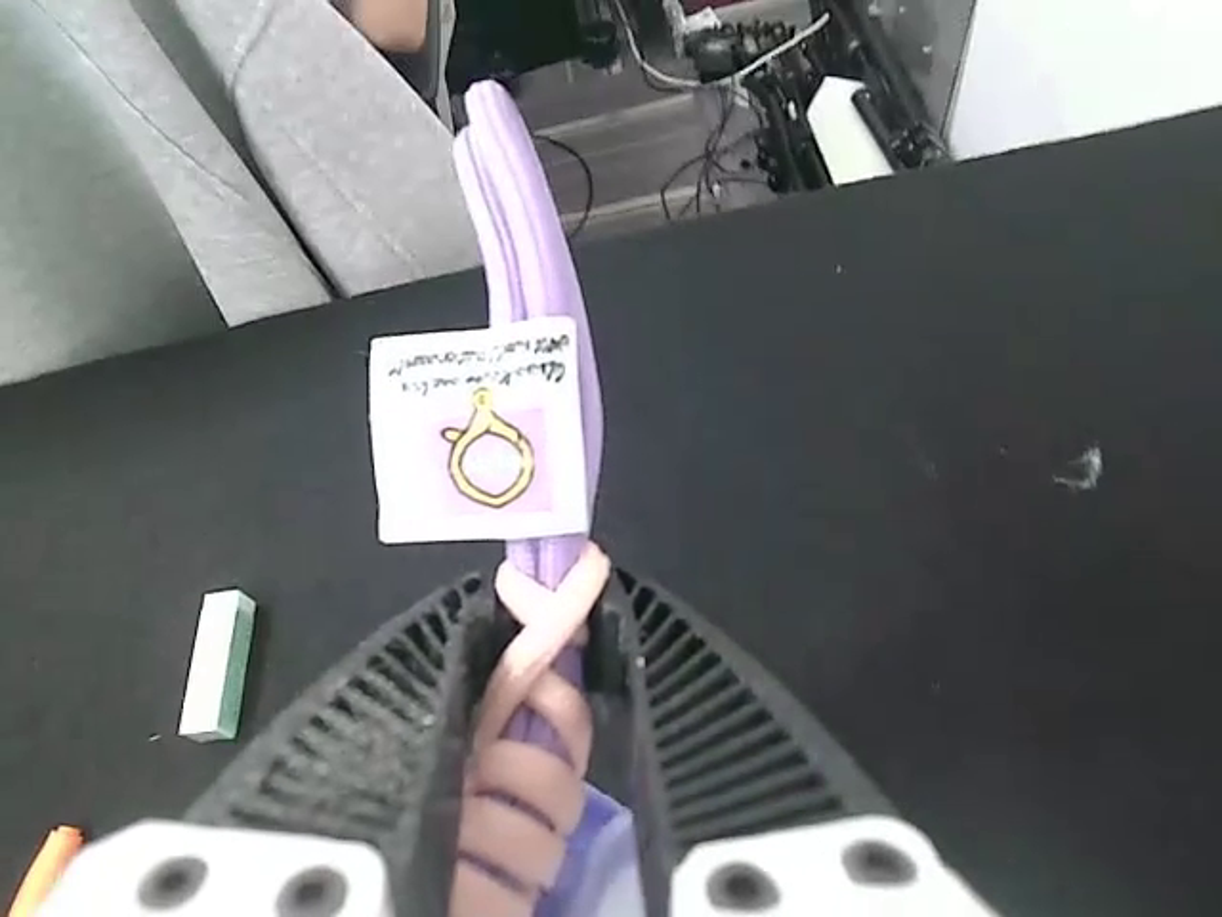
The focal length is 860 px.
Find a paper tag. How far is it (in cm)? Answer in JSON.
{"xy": [472, 409], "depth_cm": 12.3}
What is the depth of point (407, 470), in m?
0.12
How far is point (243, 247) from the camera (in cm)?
49.4
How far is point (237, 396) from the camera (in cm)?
44.5
